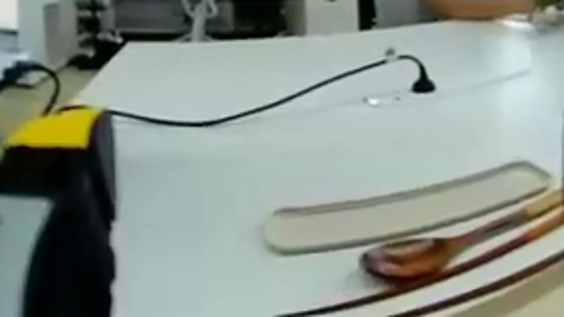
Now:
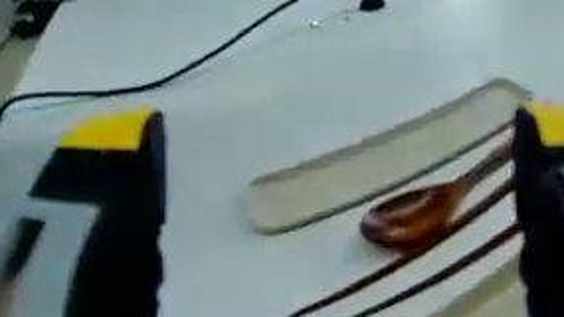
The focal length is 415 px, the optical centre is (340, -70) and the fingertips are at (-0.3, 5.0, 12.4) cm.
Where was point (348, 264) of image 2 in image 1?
[345, 288]
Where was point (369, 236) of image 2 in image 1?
[366, 267]
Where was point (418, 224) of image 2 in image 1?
[413, 265]
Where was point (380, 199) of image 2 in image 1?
[390, 241]
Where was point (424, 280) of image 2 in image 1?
[407, 310]
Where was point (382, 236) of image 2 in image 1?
[377, 268]
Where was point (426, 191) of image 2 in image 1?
[429, 239]
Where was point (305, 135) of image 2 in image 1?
[335, 183]
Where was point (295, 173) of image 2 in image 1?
[318, 210]
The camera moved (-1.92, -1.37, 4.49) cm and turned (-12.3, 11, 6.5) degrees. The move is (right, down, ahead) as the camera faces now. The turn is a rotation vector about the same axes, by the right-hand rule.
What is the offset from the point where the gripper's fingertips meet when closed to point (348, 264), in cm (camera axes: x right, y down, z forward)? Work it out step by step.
Match in image 1: (345, 288)
Lens distortion: too large to triangulate
Estimated depth: about 17.8 cm
Right of the camera: about 0.5 cm
Down from the camera: about 18.8 cm
Offset = (right, down, depth) - fingertips = (0.5, 18.8, 17.8) - (-0.3, 5.0, 12.4) = (0.8, 13.8, 5.4) cm
Between the fingers? no
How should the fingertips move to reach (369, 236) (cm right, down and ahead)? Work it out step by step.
Match in image 1: (366, 267)
Lens distortion: too large to triangulate
Estimated depth: about 18.5 cm
Right of the camera: about 1.6 cm
Down from the camera: about 17.1 cm
Offset = (right, down, depth) - fingertips = (1.6, 17.1, 18.5) - (-0.3, 5.0, 12.4) = (1.9, 12.1, 6.1) cm
Between the fingers? no
